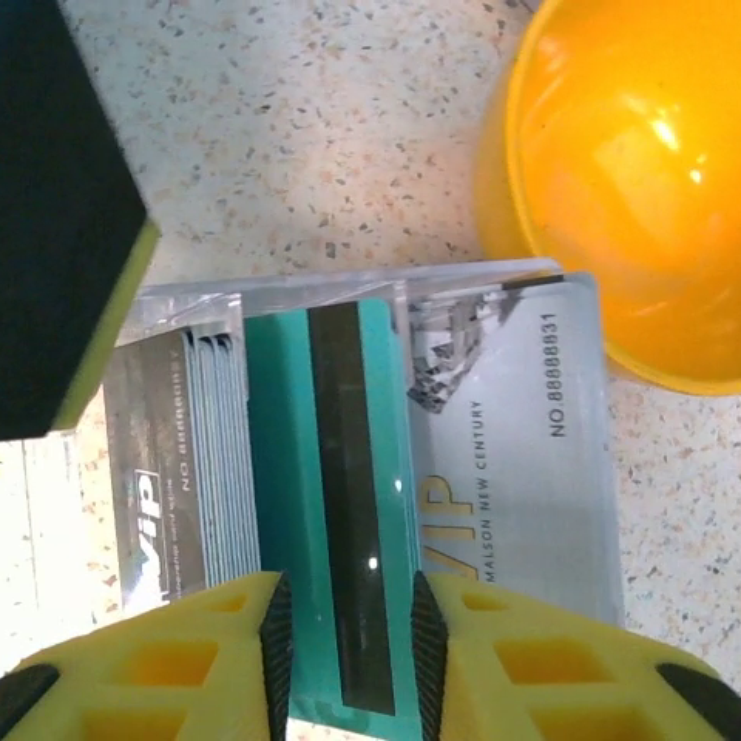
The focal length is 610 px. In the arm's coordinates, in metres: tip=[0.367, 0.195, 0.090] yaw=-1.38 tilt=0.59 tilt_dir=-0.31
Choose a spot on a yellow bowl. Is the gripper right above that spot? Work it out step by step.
Yellow bowl: pixel (658, 147)
Where the gripper would land: (311, 560)
Offset right in the picture ≈ 0.122 m
Offset up in the picture ≈ 0.112 m
Picture right, in the arm's axes = (cos(yaw), sin(yaw)) = (cos(-1.38), sin(-1.38)) = (0.190, -0.982)
Picture up, in the arm's axes = (-sin(yaw), cos(yaw)) = (0.982, 0.190)
Move = offset right × picture right + offset up × picture up = 0.122 × (0.190, -0.982) + 0.112 × (0.982, 0.190) = (0.133, -0.099) m
New position = tip + move = (0.367, 0.195) + (0.133, -0.099) = (0.500, 0.096) m
Length of the move = √(0.133² + (-0.099)²) = 0.166 m
Lined up (within 0.02 m)? 0.166 ≥ 0.02, so no
